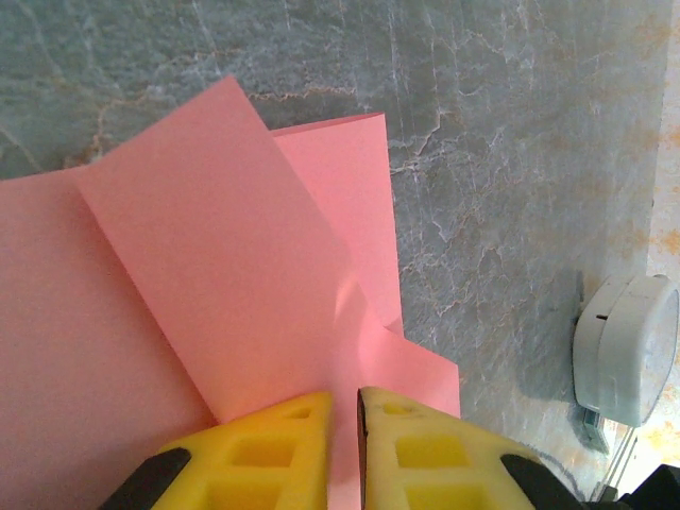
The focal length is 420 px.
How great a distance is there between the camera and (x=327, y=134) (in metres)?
0.09

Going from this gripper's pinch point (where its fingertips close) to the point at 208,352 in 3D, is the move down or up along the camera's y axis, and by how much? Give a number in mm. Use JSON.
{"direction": "up", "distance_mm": 18}

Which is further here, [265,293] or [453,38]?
[453,38]

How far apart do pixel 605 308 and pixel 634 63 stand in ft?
0.80

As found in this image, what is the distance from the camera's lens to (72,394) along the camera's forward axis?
0.203 feet

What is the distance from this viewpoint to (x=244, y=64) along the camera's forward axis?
0.08m

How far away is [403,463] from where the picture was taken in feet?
0.23

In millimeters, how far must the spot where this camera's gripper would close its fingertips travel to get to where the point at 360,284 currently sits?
30

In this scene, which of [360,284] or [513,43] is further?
[513,43]

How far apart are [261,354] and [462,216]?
0.10 metres

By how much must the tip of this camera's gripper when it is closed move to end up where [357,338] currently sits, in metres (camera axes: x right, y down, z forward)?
(0.004, -0.015, 0.005)

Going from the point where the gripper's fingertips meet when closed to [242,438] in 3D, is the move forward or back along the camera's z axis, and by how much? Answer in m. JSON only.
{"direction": "back", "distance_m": 0.022}

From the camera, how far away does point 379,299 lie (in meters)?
0.11

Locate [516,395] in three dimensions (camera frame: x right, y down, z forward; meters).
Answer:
(0.091, 0.070, 0.208)

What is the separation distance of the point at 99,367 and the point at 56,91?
1.60 inches

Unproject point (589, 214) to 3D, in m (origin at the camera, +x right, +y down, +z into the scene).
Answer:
(0.177, -0.029, 0.289)

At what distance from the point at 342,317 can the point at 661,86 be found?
612 millimetres

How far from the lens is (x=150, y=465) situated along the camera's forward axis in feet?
0.21

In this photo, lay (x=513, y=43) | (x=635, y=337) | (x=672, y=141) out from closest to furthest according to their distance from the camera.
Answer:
(x=513, y=43) → (x=635, y=337) → (x=672, y=141)

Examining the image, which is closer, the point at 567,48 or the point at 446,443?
the point at 446,443

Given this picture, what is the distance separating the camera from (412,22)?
11.8cm

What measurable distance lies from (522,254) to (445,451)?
148mm

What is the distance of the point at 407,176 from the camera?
122 millimetres

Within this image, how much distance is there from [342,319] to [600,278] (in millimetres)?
321

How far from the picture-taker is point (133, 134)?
6.5 cm

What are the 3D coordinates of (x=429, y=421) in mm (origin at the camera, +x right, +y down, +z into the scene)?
(17, 29, 74)

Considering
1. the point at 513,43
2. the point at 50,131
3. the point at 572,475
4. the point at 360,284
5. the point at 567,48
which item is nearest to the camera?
the point at 50,131
